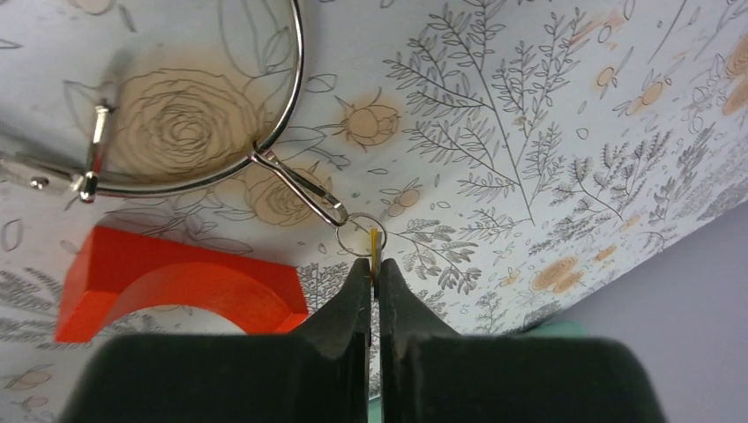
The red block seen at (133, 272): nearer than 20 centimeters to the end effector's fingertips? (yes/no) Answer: Yes.
